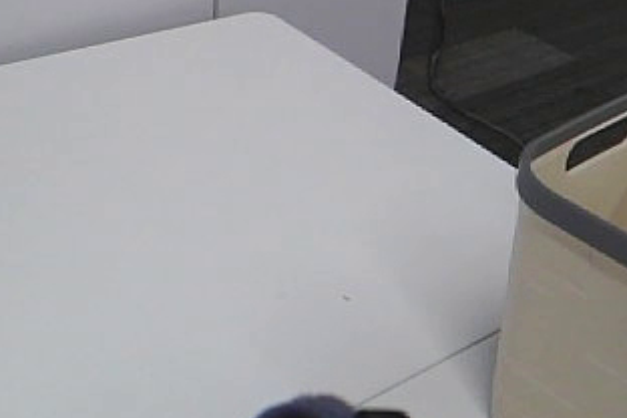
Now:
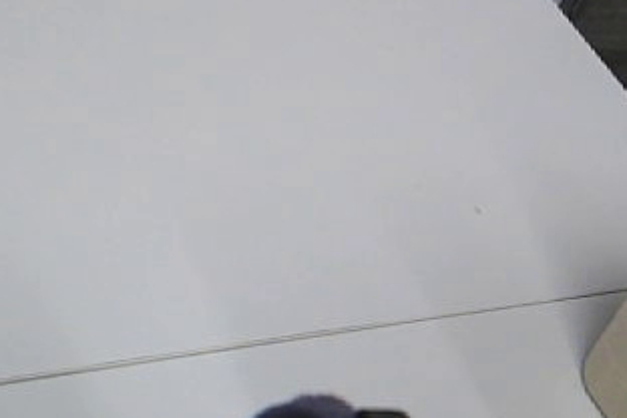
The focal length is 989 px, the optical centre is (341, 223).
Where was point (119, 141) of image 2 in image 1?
out of view
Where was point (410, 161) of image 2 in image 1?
[269, 273]
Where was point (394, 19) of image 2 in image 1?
[221, 143]
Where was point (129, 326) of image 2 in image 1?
out of view
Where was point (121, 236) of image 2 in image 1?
out of view
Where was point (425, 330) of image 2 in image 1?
out of view
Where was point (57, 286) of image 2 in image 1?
out of view
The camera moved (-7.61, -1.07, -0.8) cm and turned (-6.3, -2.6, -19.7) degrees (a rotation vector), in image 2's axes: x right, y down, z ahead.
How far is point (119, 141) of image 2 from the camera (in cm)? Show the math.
Same point in image 1: out of view, so can't triangulate
Estimated depth: about 73.0 cm
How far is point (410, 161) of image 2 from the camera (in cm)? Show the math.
Same point in image 1: (269, 273)
Lens distortion: small
Without the rotation = (269, 273) rotated by (6.3, 2.6, 19.7) degrees = (319, 147)
Disparity in x = 319 - 410 = -91 px
Pixels from centre = 319 - 341 = -22 px
Depth = (focal length * move right - pixels from centre * move ahead) / disparity = (989 * (-7.61) - (-22) * (-0.8)) / (-91) = (-7526.29 - 17.6) / (-91) = -7543.89 / (-91) = 82.9 cm
